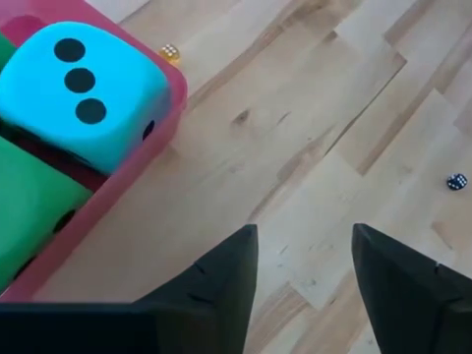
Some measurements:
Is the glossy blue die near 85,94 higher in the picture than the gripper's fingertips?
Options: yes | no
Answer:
yes
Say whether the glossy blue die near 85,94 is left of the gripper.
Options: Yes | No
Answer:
Yes
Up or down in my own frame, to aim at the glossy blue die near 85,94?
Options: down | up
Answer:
up
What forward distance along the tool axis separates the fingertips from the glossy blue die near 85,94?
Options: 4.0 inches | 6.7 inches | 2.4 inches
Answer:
4.0 inches
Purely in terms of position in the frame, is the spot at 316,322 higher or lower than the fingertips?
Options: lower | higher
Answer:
lower
